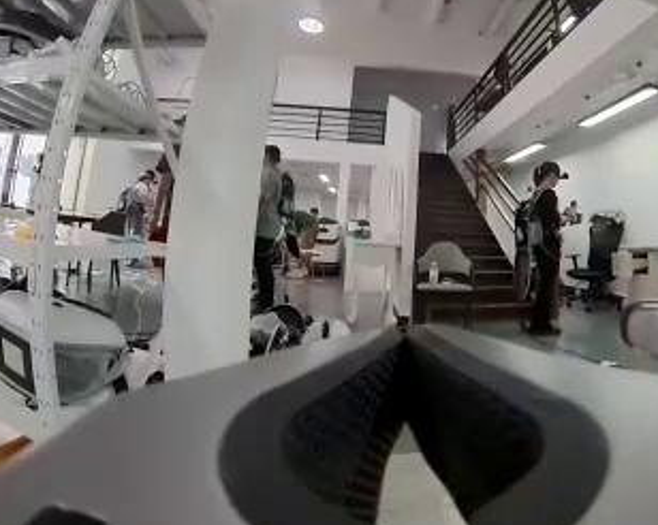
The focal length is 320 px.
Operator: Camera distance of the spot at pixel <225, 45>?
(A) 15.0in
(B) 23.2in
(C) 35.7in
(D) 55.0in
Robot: (C) 35.7in
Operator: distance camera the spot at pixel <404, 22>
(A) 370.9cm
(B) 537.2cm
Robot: (B) 537.2cm
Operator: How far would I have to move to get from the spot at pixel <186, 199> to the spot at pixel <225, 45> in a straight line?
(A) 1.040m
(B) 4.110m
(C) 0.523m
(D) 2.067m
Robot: (C) 0.523m
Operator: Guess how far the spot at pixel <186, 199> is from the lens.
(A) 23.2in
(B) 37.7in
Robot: (B) 37.7in
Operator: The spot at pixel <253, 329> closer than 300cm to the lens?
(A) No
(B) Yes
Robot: (B) Yes
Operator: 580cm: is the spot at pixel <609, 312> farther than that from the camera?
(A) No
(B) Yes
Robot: (A) No
